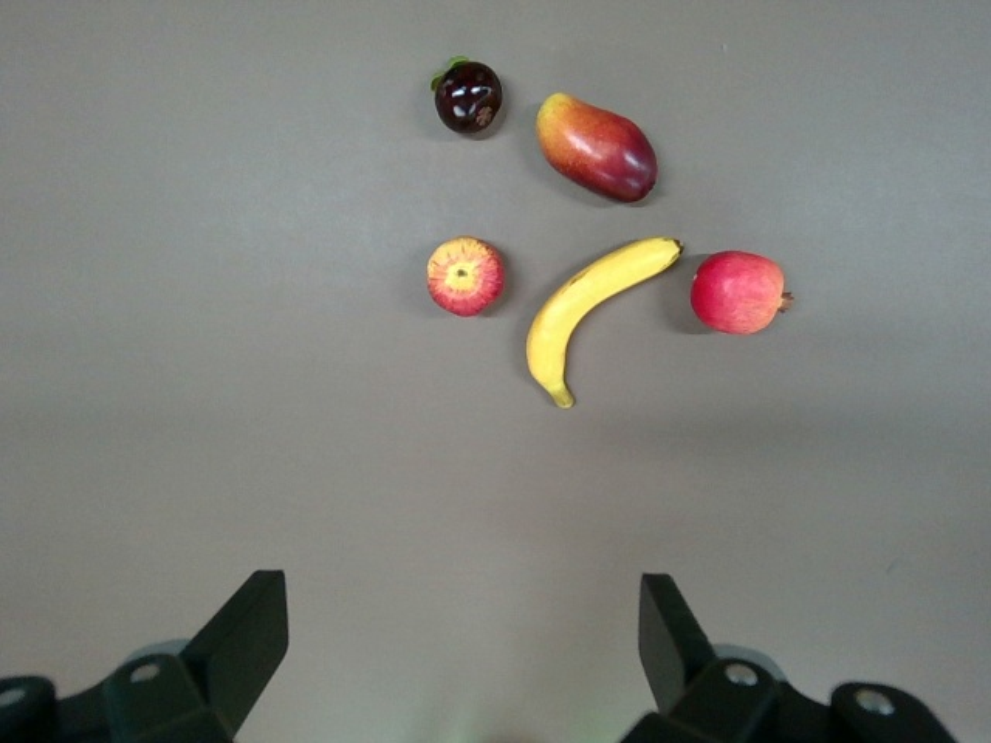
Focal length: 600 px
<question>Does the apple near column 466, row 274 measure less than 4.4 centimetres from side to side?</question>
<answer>No</answer>
